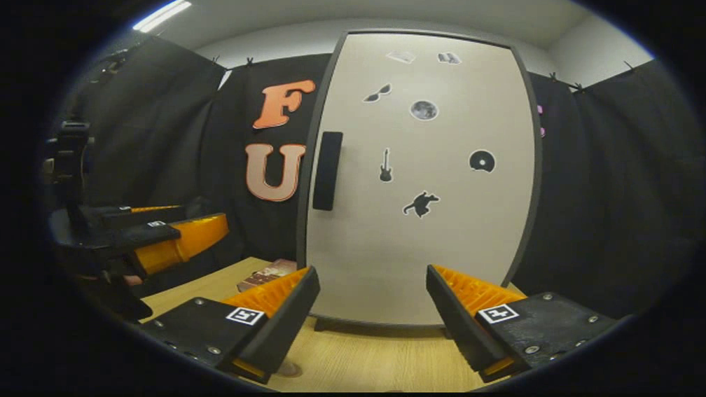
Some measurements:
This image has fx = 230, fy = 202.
[request] Give me the direct distance from the spot at pixel (x=377, y=87) to the door near (x=421, y=206). (in inches) Answer in JSON.
[reply] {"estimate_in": 8.8}
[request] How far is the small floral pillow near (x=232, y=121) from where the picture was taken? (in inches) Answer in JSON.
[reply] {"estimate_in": null}
